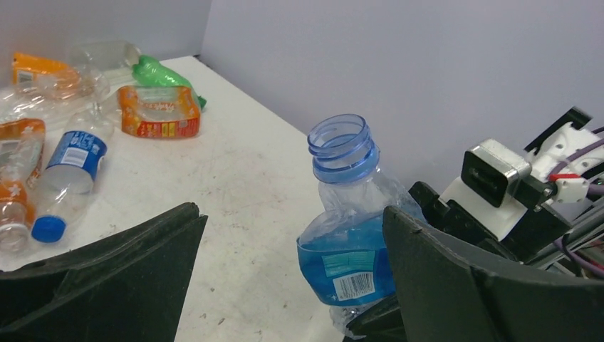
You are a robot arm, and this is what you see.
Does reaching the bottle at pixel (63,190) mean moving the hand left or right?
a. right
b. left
b. left
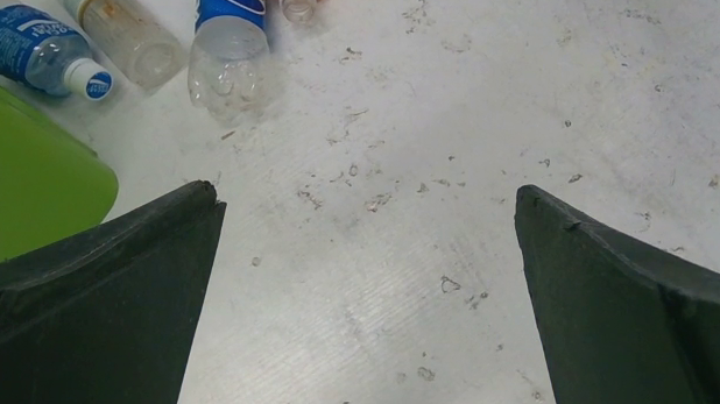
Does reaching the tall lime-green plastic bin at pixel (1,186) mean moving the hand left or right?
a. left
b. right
a. left
